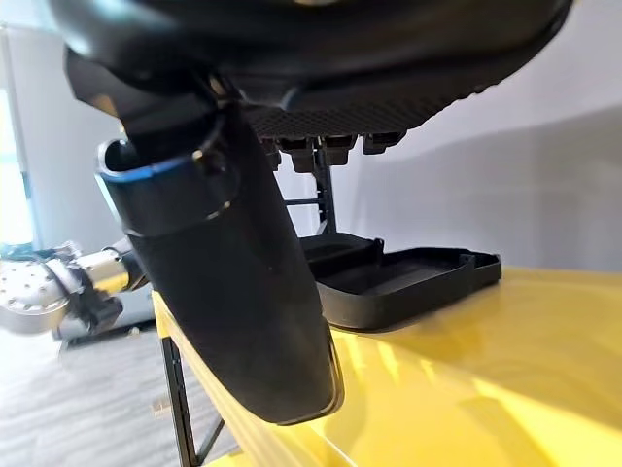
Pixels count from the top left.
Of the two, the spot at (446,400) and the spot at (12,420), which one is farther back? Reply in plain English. the spot at (12,420)
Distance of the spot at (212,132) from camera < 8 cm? Yes
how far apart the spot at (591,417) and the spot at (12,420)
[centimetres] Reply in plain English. Best guess: 180.7 cm.
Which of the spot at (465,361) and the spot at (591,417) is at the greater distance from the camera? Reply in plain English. It would be the spot at (465,361).
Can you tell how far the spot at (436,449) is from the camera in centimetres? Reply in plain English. Roughly 11.0 cm.
